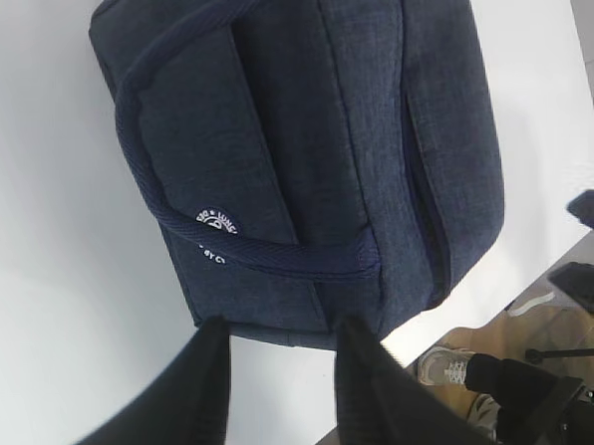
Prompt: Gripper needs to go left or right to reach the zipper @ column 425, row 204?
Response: right

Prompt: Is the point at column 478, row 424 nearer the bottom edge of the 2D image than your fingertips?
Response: yes

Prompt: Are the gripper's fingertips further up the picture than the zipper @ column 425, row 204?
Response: no

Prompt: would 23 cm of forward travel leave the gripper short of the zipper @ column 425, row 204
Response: no

